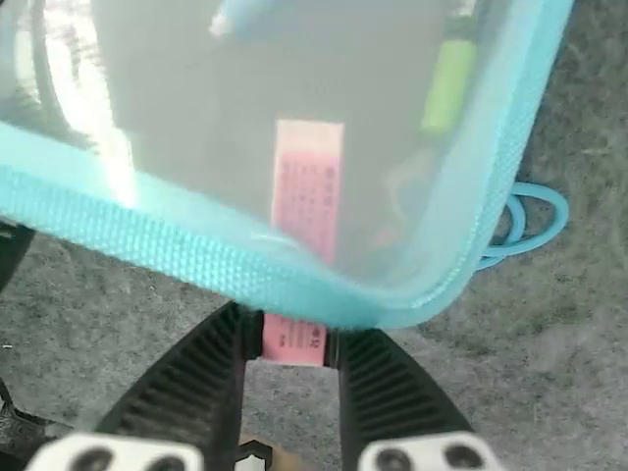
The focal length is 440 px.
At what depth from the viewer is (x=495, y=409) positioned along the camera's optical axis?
254 mm

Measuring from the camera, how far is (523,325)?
232mm

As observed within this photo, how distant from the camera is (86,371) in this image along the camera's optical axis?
0.829 feet

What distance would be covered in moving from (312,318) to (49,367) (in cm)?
21.5

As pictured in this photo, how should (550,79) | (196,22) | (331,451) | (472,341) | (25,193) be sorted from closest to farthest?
(25,193) → (196,22) → (550,79) → (472,341) → (331,451)

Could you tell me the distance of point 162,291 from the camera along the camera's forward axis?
0.758 ft

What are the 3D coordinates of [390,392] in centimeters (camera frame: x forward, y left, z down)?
(9.4, -1.4, 3.3)

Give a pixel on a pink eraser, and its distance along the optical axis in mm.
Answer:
[295, 343], 116 mm

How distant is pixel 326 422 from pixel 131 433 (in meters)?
0.202

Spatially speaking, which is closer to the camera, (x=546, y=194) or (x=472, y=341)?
(x=546, y=194)

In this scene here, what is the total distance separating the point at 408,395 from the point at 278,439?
0.203m

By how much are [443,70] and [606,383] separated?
19.8 cm

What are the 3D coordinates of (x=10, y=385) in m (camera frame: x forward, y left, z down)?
(0.259, 0.184, 0.088)

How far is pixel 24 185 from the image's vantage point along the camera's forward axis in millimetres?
103

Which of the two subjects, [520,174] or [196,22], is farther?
[520,174]

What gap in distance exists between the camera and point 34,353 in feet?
0.818

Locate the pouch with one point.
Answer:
[309,196]

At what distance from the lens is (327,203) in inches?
4.22

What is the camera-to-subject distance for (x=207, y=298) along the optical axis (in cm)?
23.2
